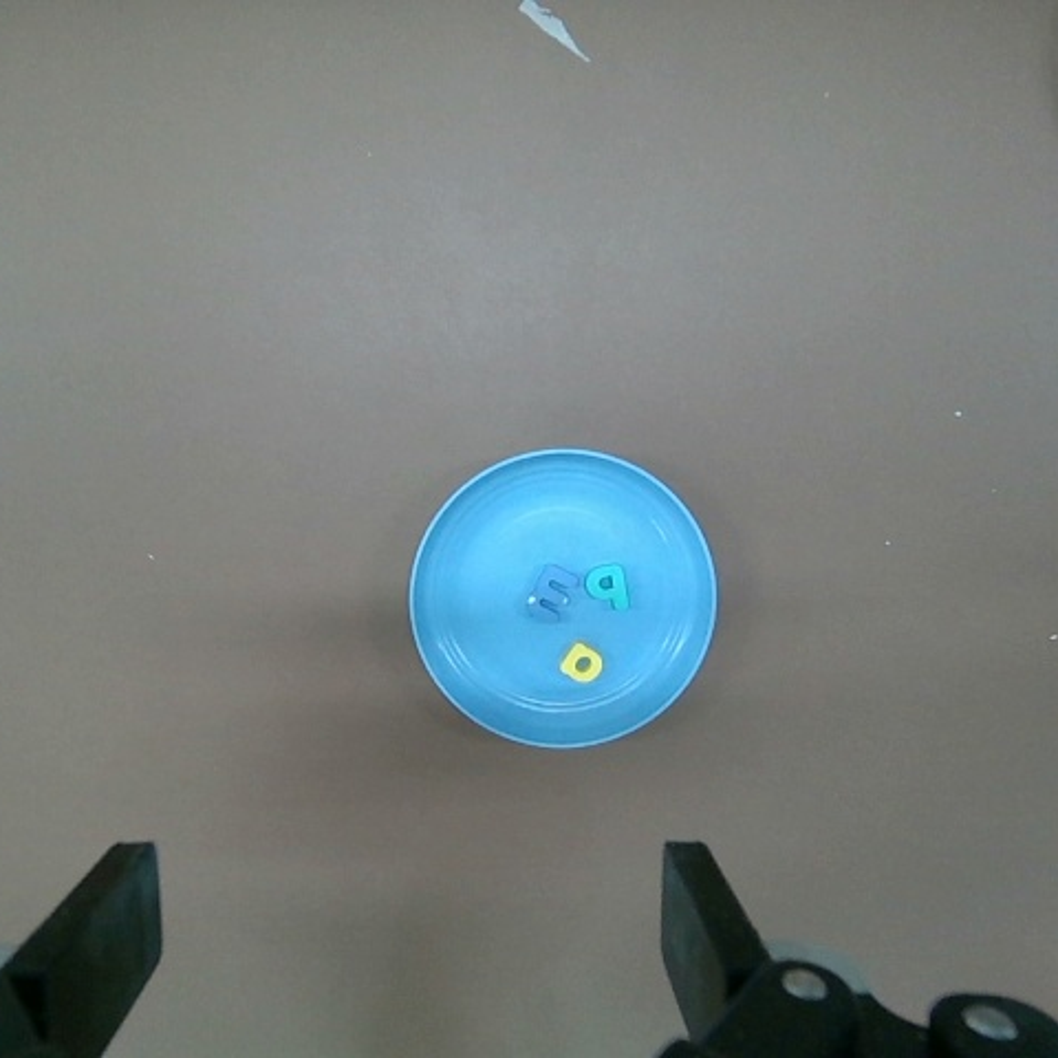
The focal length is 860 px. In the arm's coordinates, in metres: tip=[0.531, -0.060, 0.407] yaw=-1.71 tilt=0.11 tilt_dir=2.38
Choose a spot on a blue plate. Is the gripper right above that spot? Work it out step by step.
Blue plate: pixel (565, 571)
Spot straight below the gripper: (490, 525)
Offset right in the image ≈ 0.049 m
Offset up in the image ≈ -0.033 m
Image right, in the arm's axes = (cos(yaw), sin(yaw)) = (cos(-1.71), sin(-1.71)) = (-0.139, -0.990)
Image up, in the arm's axes = (-sin(yaw), cos(yaw)) = (0.990, -0.139)
Move = offset right × image right + offset up × image up = 0.049 × (-0.139, -0.990) + (-0.033) × (0.990, -0.139) = (-0.039, -0.044) m
New position = tip + move = (0.531, -0.060) + (-0.039, -0.044) = (0.492, -0.104) m
Distance to move = √((-0.039)² + (-0.044)²) = 0.059 m
Lined up (within 0.02 m)? 0.059 ≥ 0.02, so no
